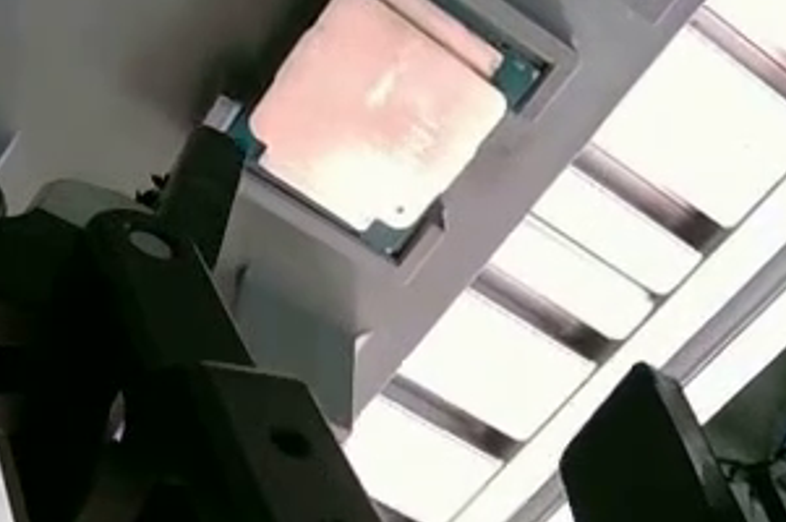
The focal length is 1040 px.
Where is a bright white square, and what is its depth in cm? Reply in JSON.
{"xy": [706, 131], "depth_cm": 23.8}
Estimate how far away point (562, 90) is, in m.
0.225
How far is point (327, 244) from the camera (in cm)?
24.7
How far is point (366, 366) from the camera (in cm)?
26.7
